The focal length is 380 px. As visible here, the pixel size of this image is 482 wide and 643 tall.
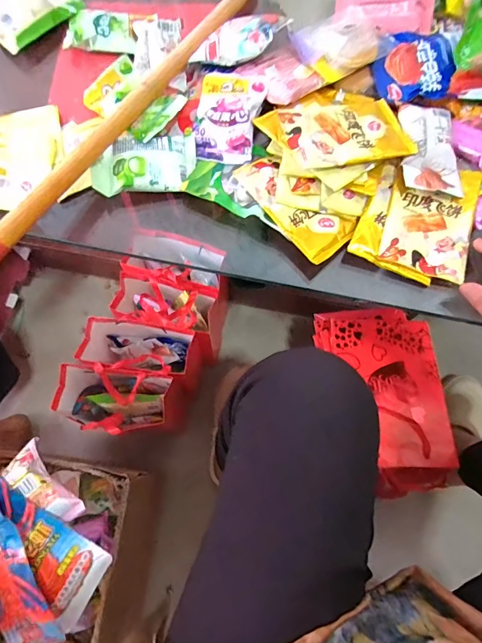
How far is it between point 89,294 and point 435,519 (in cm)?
91.8

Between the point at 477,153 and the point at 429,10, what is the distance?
234mm

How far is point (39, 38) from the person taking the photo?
0.566m

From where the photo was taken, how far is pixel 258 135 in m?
0.508

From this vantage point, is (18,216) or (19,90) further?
(19,90)

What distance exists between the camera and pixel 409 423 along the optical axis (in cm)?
64.0

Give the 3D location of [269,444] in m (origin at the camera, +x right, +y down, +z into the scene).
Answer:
(0.028, 0.124, 0.384)

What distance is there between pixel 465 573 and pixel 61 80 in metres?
1.127

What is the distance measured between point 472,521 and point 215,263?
729 mm

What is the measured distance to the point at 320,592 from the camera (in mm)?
328

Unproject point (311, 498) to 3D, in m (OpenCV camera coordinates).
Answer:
(0.066, 0.167, 0.360)

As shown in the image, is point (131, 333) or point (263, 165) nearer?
point (263, 165)

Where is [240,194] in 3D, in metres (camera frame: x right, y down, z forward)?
(0.000, -0.157, 0.472)

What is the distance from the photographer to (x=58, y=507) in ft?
1.415

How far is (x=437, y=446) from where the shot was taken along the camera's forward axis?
63.1 cm

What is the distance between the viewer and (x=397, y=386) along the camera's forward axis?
0.681 meters

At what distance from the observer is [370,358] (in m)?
0.707

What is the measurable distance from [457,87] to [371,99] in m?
0.124

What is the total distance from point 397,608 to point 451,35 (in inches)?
27.62

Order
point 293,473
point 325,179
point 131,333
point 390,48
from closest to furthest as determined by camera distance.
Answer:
point 293,473
point 325,179
point 390,48
point 131,333

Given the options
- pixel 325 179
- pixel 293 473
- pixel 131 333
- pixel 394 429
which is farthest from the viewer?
pixel 131 333

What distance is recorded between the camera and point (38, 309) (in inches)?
36.48

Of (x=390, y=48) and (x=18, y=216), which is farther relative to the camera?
(x=390, y=48)
